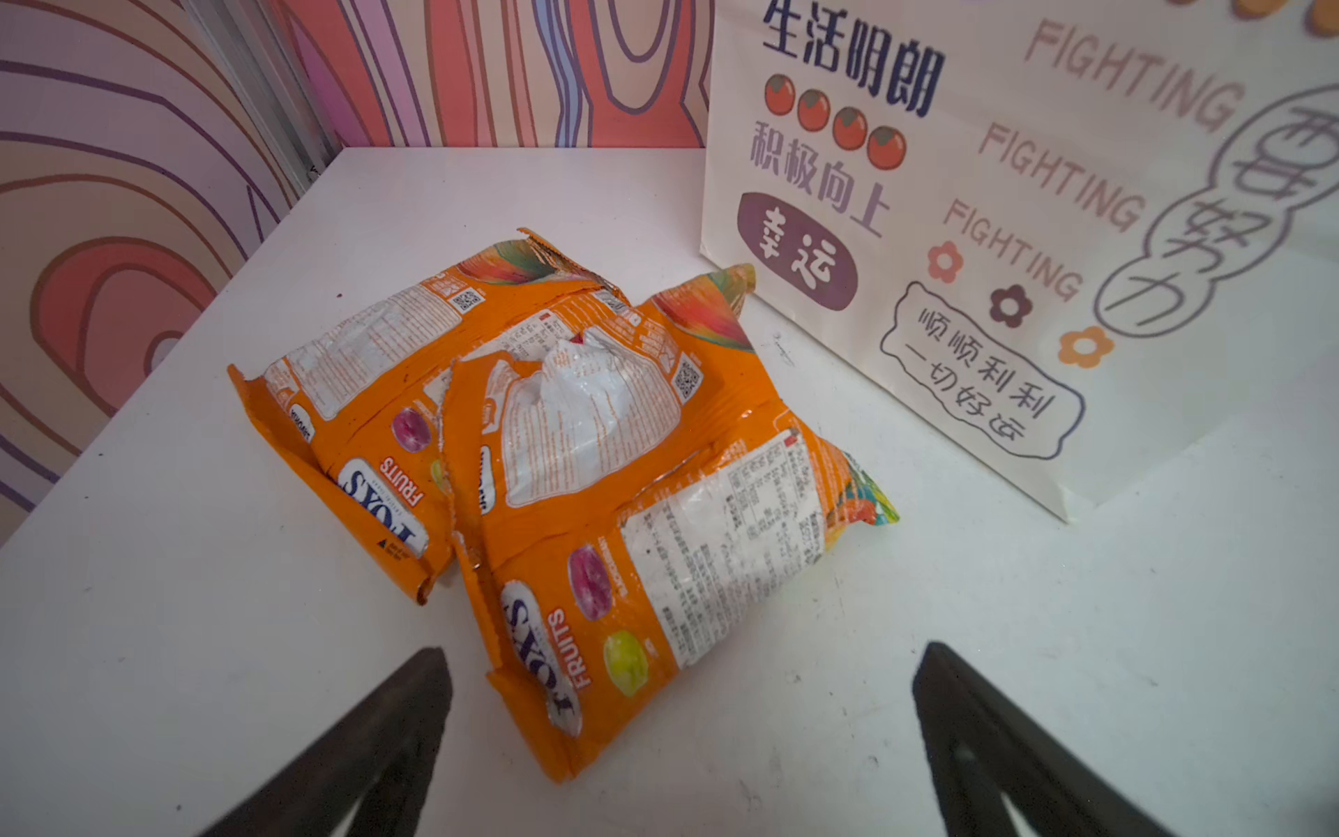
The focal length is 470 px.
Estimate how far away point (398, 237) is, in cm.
29.3
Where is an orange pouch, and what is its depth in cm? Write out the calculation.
Pixel: (653, 483)
Opposite edges: (470, 597), (789, 409)
Size in the image = √((789 - 470)² + (597 - 409)²) = 370 px
Physical size ≈ 10.5 cm
Depth = focal length × physical size / size in the image = 470 × 10.5 / 370 = 13.3 cm
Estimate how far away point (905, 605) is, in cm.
16.3
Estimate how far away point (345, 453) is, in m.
0.17
